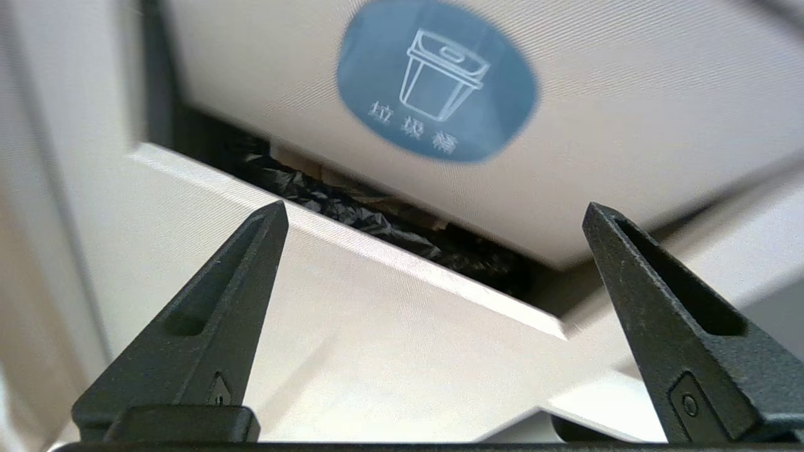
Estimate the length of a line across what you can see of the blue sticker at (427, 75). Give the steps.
Real size ≈ 9.0 cm
Endpoints: (344, 34), (523, 123)
Apparent size = sqrt((523 - 344)^2 + (123 - 34)^2) = 200 px
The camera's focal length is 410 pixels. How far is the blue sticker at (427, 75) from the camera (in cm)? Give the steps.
Distance from the camera = focal length * real size / apparent size = 410 * 9.0 / 200 = 18.4 cm
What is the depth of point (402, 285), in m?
0.278
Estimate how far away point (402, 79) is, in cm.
18.4
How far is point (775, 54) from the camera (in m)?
0.151
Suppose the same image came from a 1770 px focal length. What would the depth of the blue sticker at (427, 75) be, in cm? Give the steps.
Distance from the camera = focal length * real size / apparent size = 1770 * 9.0 / 200 = 79.7 cm
